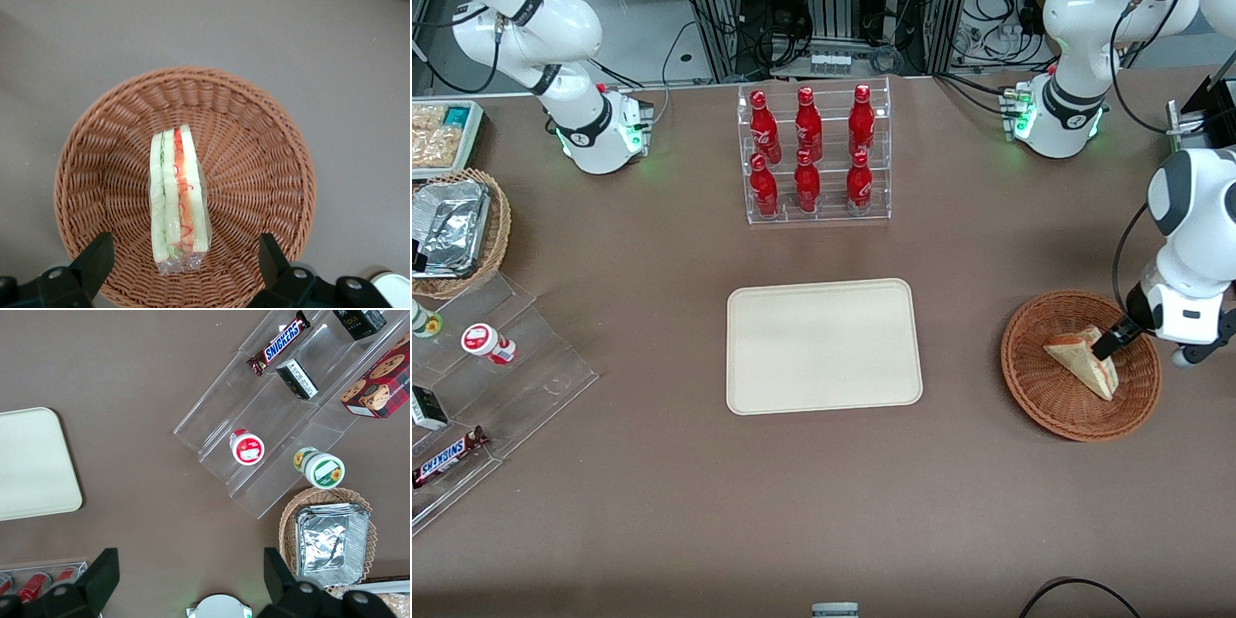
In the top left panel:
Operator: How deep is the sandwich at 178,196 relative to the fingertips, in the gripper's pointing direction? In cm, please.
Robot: 5.8 centimeters
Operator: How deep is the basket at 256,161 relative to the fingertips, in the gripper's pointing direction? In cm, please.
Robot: 16.1 centimeters
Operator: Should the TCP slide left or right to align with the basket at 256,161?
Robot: Right
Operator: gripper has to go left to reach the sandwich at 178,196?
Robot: Yes
